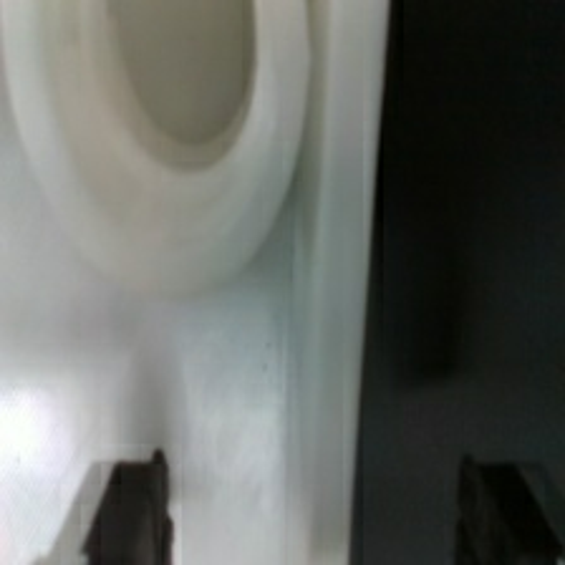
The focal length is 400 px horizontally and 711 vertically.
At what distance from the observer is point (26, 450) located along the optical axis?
0.313 feet
